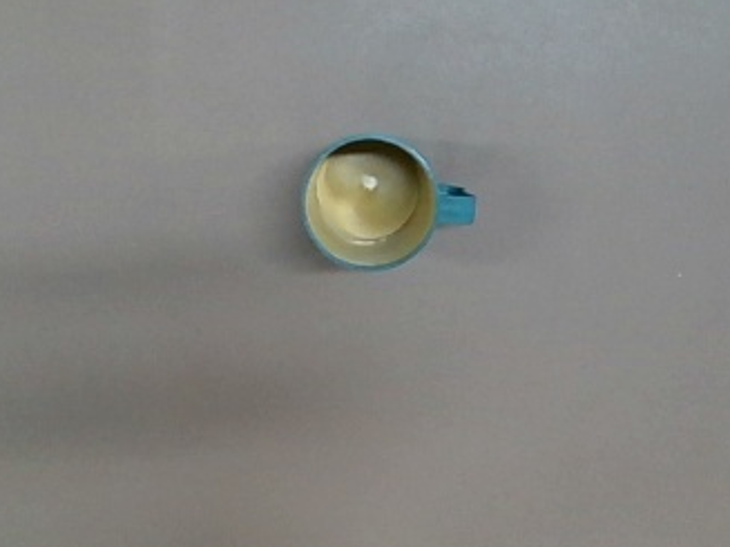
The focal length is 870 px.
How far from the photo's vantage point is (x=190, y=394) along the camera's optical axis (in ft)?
2.094

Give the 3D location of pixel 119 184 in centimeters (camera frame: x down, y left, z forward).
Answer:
(-6.3, 17.3, 60.8)

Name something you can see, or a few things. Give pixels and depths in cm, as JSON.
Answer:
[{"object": "cup", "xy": [369, 204], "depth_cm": 58.9}]

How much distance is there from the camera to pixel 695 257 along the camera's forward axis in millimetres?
618

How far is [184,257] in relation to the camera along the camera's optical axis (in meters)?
0.619

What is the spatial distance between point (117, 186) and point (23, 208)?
0.230 feet

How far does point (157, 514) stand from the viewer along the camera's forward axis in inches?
25.86

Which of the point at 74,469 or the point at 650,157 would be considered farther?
the point at 74,469

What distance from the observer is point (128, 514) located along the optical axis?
0.657m

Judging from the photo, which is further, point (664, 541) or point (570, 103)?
point (664, 541)

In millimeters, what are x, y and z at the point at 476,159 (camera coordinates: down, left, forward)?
(-79, -77, 606)

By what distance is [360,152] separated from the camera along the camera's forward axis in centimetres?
58.1

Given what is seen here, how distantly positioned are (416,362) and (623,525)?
0.207 m

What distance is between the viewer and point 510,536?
2.166 feet

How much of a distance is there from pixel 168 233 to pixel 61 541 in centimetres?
26.0

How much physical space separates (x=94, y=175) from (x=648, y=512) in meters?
0.480

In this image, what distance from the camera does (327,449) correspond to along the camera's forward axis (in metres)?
0.647
